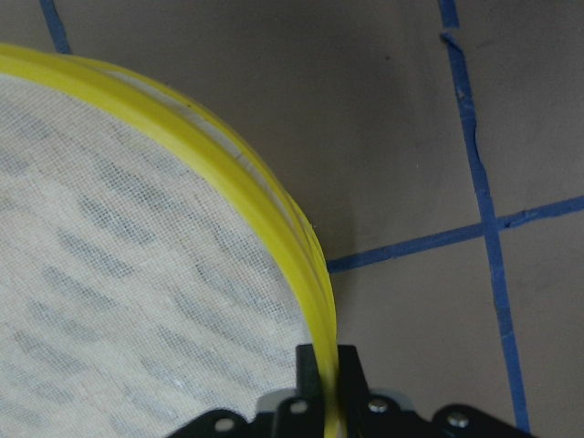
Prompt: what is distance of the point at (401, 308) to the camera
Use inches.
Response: about 12.0 inches

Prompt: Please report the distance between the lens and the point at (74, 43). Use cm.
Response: about 26.9 centimeters

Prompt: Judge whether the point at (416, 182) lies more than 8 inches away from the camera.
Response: yes

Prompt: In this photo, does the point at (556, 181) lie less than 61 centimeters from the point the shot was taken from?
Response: yes

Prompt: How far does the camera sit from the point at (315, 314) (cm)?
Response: about 13.4 centimeters

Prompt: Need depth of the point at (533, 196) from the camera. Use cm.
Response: about 28.9 centimeters

